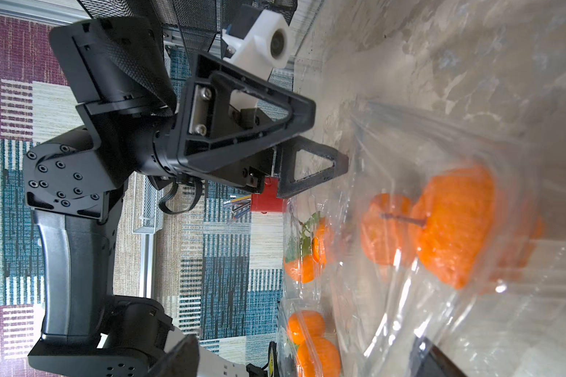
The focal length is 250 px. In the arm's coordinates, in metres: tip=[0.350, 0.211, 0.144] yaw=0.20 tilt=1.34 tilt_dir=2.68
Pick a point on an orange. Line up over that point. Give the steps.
Orange: at (326, 351)
Spot straight below the gripper: (538, 323)
Error right in the image ≈ -0.251 m
Error up in the image ≈ -0.091 m
Image right, in the arm's axes = (cos(yaw), sin(yaw)) = (cos(0.20), sin(0.20)) = (0.980, 0.199)
Image up, in the arm's axes = (-sin(yaw), cos(yaw)) = (-0.199, 0.980)
Move = error right × image right + error up × image up = -0.251 × (0.980, 0.199) + (-0.091) × (-0.199, 0.980) = (-0.228, -0.139) m
New position = tip + move = (0.350, 0.211) + (-0.228, -0.139) = (0.122, 0.072) m
Distance to move = √((-0.228)² + (-0.139)²) = 0.267 m
Lined up to begin with (within 0.02 m)? 0.267 ≥ 0.02, so no
